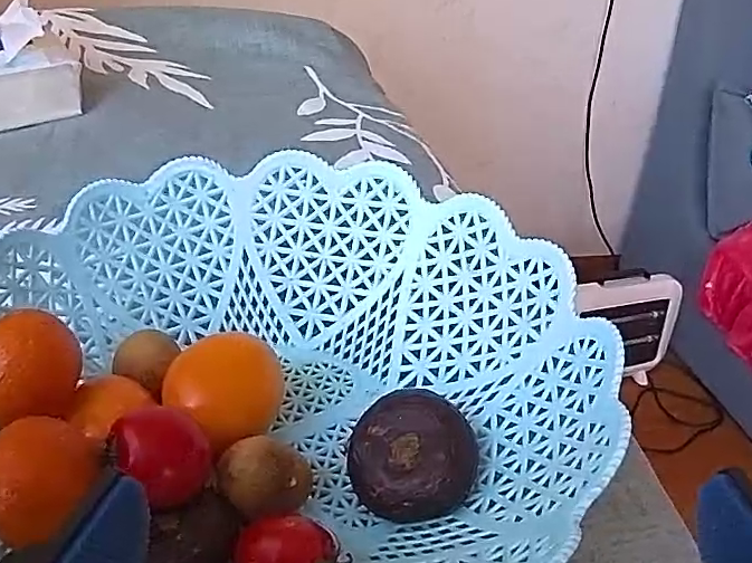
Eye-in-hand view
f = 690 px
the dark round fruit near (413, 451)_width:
4 centimetres
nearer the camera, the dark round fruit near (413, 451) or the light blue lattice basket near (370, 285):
the dark round fruit
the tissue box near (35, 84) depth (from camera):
39 centimetres
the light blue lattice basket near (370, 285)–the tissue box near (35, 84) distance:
30 centimetres
